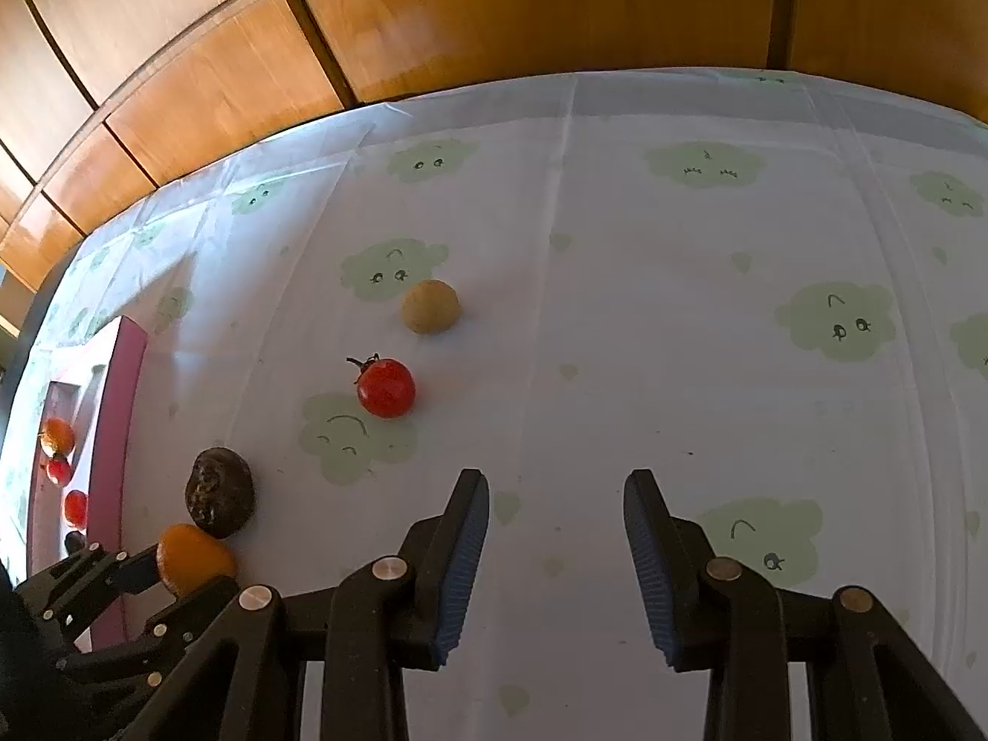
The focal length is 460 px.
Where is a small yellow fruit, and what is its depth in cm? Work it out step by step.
Pixel: (430, 308)
Edge pixels: (421, 282), (438, 332)
Size in the image = √((438 − 421)² + (332 − 282)²) = 53 px
True size ≈ 2.4 cm
Depth = focal length × true size ÷ size in the image = 460 × 2.4 ÷ 53 = 20.8 cm
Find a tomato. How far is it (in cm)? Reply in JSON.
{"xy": [385, 382], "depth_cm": 18.4}
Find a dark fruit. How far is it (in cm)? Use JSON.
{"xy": [220, 493], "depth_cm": 16.6}
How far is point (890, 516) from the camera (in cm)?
14.1
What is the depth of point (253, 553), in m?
0.172
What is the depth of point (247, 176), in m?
0.326
